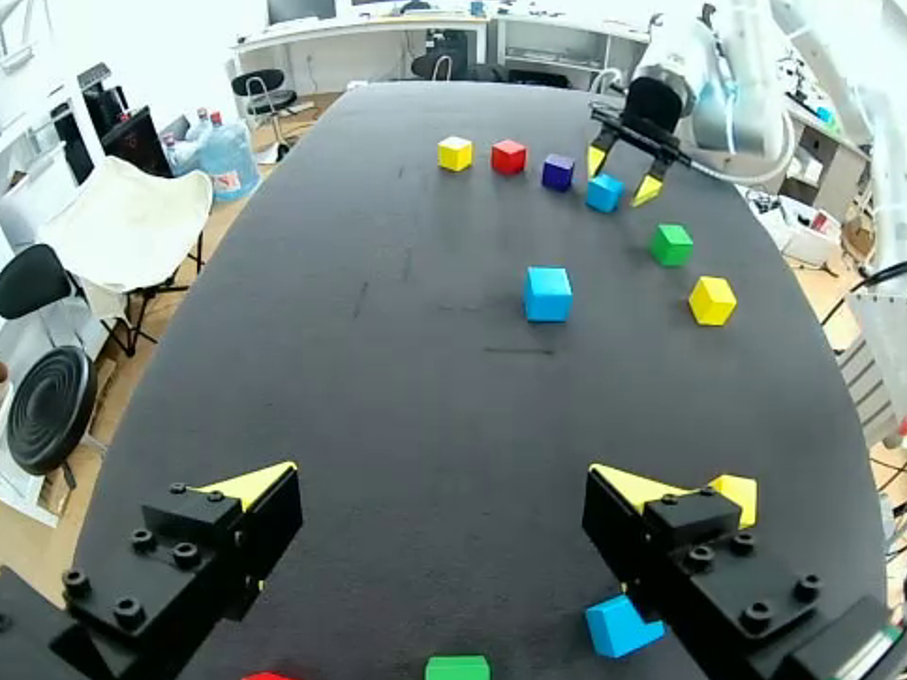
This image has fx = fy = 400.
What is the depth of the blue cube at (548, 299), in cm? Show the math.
True size ≈ 4.2 cm
Edges: (548, 267), (548, 322)
Size in pixels = 322 - 267 = 55 px
Depth = focal length · true size / size in pixels = 400 · 4.2 / 55 = 30.5 cm
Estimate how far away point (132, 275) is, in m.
0.893
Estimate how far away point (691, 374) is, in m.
0.265
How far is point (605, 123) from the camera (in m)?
0.407
